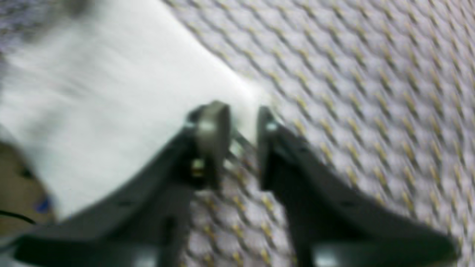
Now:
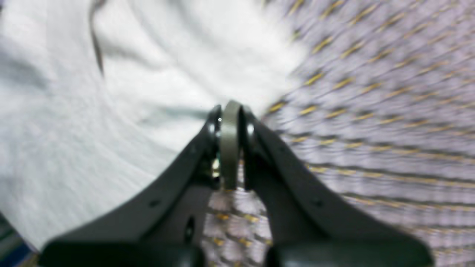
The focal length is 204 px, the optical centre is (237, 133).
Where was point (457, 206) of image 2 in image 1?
out of view
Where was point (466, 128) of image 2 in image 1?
out of view
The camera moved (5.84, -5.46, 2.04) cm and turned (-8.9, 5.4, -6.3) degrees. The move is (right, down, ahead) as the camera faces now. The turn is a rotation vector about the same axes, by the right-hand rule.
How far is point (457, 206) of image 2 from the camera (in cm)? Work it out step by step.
In image 1: out of view, so can't triangulate
Depth ≈ 22.3 cm
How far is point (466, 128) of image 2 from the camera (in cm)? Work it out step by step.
In image 1: out of view, so can't triangulate
Depth ≈ 20.5 cm
